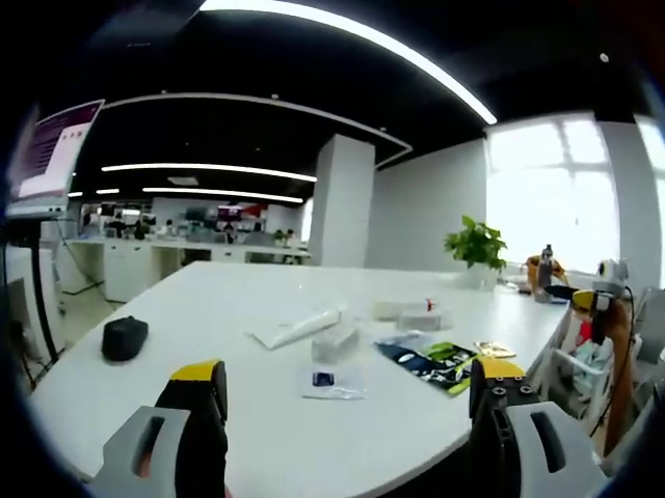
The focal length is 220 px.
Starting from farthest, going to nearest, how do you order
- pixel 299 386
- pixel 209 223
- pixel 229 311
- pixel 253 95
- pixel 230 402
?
pixel 209 223 → pixel 253 95 → pixel 229 311 → pixel 299 386 → pixel 230 402

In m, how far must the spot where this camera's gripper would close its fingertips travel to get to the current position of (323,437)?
0.086

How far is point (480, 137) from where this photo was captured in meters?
2.076

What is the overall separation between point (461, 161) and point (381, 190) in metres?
1.700

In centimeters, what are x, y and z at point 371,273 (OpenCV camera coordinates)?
(14.8, 6.3, 112.8)

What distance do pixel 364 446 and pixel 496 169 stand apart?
9.327ft

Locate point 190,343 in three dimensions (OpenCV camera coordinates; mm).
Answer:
(-200, 109, 225)

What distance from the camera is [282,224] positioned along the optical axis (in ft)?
15.858

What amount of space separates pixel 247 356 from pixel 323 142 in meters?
3.794

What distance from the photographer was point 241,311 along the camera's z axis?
0.383 metres

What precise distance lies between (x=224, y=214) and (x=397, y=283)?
4.562m

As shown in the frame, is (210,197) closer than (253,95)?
No

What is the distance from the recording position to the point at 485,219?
2.108 metres

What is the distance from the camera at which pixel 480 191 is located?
7.091 ft

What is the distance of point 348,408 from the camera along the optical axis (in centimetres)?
16.9

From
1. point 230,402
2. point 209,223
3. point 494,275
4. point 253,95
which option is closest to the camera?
point 230,402

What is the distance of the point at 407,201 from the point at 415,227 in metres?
0.464

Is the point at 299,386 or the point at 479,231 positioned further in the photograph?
the point at 479,231

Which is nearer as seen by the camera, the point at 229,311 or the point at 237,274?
the point at 229,311

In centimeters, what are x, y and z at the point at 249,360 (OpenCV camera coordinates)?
(-11.0, 11.8, 22.6)

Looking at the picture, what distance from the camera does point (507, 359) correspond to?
24.0 centimetres

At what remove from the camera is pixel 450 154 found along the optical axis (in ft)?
8.289

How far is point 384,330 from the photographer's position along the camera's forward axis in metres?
0.374

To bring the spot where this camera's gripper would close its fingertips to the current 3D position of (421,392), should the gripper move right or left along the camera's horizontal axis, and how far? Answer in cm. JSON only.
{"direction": "right", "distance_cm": 8.6}

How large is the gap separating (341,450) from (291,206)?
513.5 centimetres

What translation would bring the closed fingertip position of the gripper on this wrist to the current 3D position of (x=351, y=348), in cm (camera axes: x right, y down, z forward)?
(1.5, 7.3, 17.3)

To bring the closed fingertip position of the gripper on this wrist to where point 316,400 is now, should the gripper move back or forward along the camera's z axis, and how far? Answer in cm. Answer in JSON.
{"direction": "forward", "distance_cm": 5.1}
